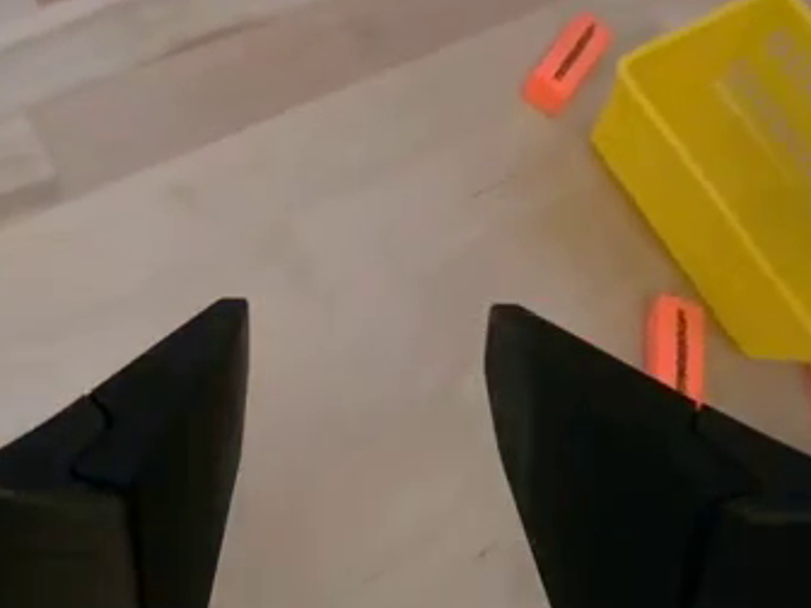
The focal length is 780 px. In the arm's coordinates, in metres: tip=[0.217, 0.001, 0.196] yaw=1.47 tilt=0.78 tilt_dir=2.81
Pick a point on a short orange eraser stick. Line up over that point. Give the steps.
Short orange eraser stick: at (582, 42)
Going straight down, the gripper lands at: (201, 460)
Offset right in the picture: about 0.182 m
Offset up in the picture: about 0.203 m
Picture right, in the arm's axes = (cos(yaw), sin(yaw)) = (cos(1.47), sin(1.47)) = (0.101, 0.995)
Picture up, in the arm's axes = (-sin(yaw), cos(yaw)) = (-0.995, 0.101)
Move = offset right * picture right + offset up * picture up = 0.182 * (0.101, 0.995) + 0.203 * (-0.995, 0.101) = (-0.184, 0.202) m
New position = tip + move = (0.217, 0.001) + (-0.184, 0.202) = (0.033, 0.203) m
Length of the move = sqrt((-0.184)^2 + 0.202^2) = 0.273 m
Already lined up (within 0.02 m)? 0.273 >= 0.02, so no
